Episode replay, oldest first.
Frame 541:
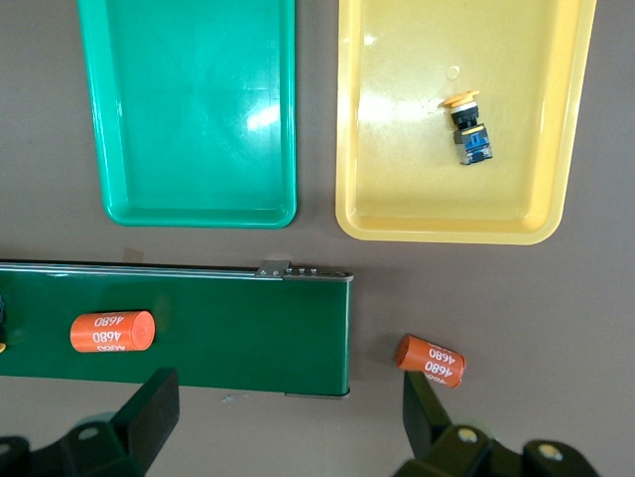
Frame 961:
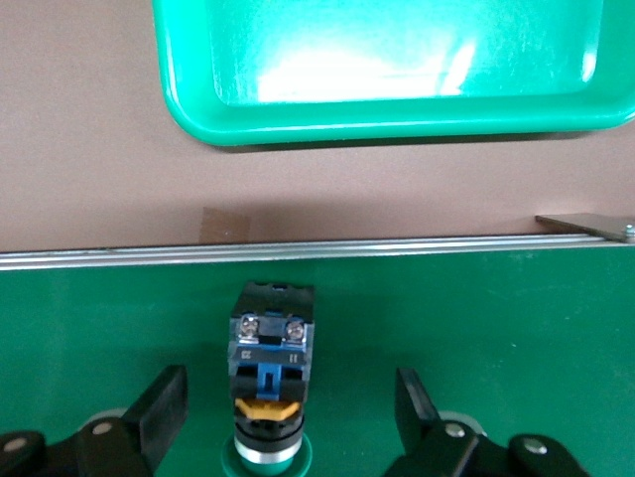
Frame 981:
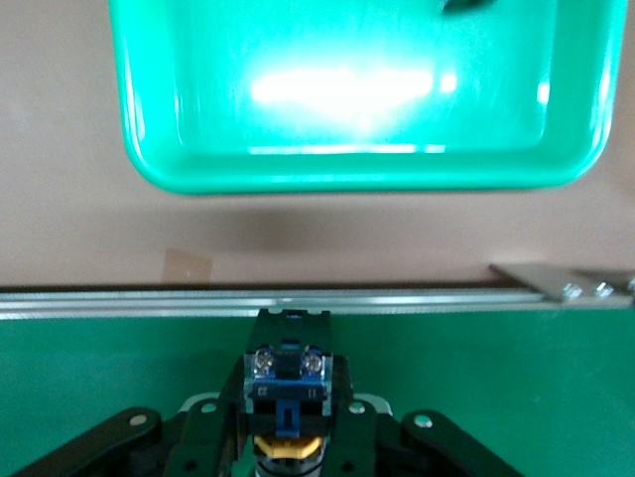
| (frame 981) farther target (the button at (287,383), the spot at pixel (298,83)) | the spot at pixel (298,83) |
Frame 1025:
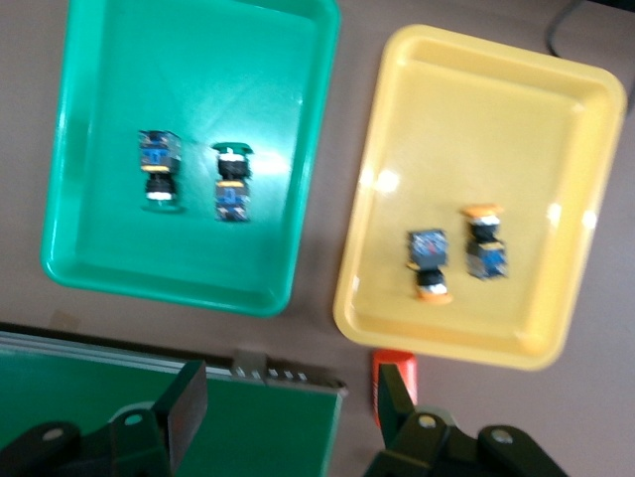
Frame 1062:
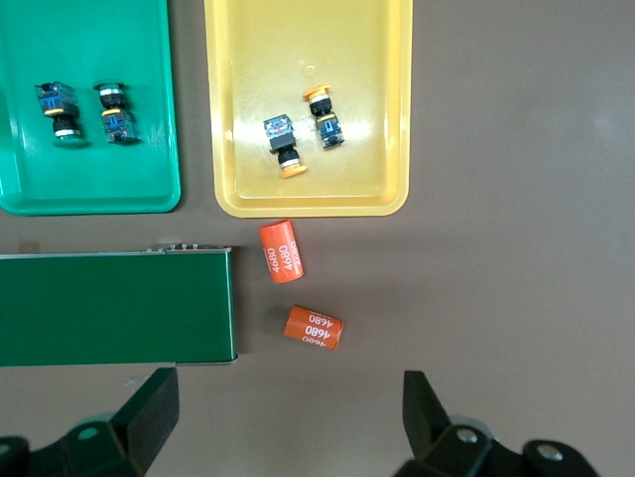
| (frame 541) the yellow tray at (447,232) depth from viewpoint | 464 mm |
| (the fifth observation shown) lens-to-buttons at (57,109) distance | 489 mm |
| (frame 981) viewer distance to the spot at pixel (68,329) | 168 mm |
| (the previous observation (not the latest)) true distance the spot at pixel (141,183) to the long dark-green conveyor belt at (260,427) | 277 mm |
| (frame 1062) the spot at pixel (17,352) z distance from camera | 507 mm |
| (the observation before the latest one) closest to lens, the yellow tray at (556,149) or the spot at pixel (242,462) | the spot at pixel (242,462) |
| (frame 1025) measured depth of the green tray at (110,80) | 390 mm |
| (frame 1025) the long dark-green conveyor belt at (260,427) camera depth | 371 mm |
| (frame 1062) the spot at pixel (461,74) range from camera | 527 mm |
